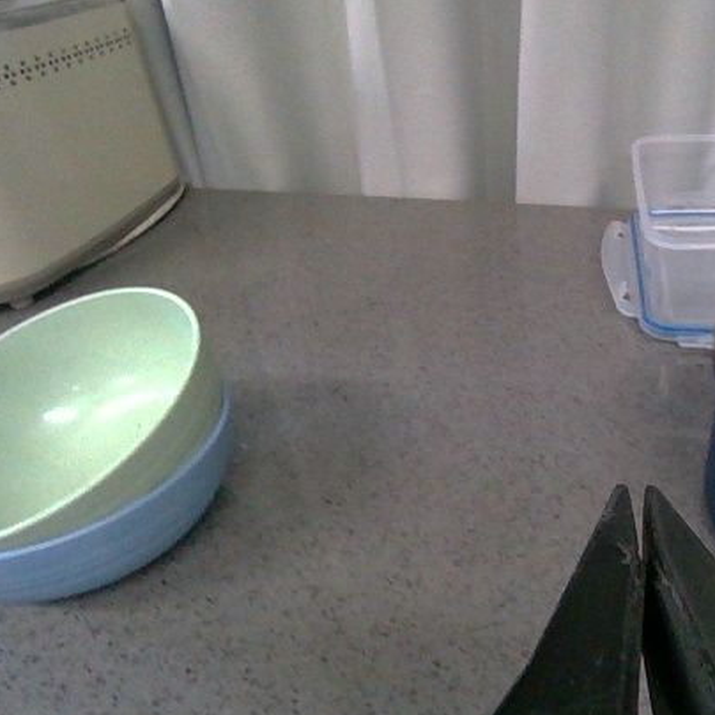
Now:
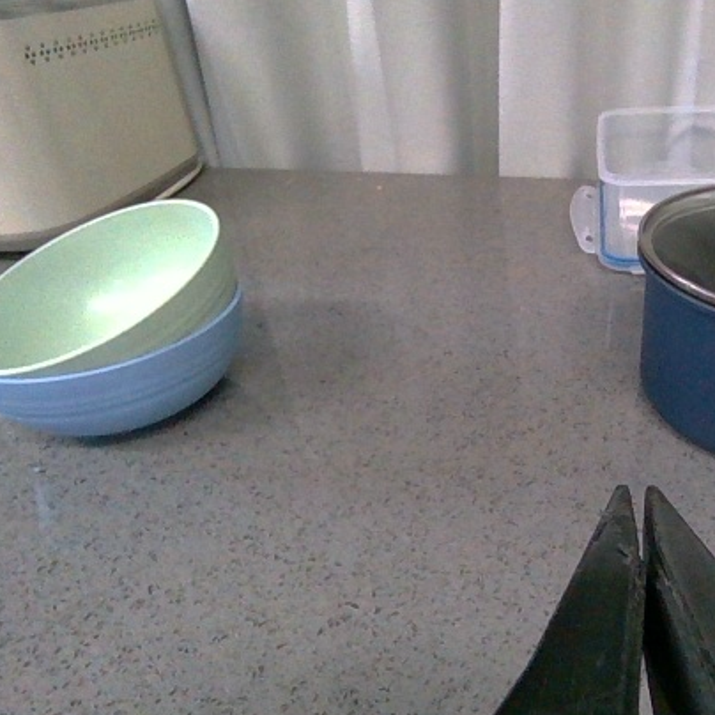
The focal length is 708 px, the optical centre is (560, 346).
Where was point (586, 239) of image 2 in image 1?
[624, 298]
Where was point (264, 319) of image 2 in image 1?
[257, 406]
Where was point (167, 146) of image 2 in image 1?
[144, 170]
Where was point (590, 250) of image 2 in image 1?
[628, 312]
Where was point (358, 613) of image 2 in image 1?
out of view
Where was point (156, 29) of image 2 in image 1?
[128, 39]
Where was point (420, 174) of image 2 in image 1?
[428, 200]
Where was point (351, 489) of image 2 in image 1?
[368, 674]
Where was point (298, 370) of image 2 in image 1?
[298, 484]
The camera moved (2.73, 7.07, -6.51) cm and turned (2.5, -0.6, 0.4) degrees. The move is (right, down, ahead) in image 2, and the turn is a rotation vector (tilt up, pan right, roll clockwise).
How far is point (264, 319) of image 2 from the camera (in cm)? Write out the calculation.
Match in image 1: (257, 406)
Lens distortion: small
With the camera's turn undone = (257, 406) rotated by (-2.5, 0.6, -0.4) degrees = (265, 439)
Shift in y = 439 - 319 = 120 px
Pixels from centre = 439 - 346 = 93 px
Depth = (focal length × move down - pixels from centre × move ahead) / shift = (708 × 7.07 - 93 × (-6.51)) / 120 = (5005.56 - (-605.43)) / 120 = 5610.99 / 120 = 46.8 cm
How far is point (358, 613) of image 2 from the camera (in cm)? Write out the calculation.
Match in image 1: out of view, so can't triangulate
Depth by eye ≈ 26.9 cm
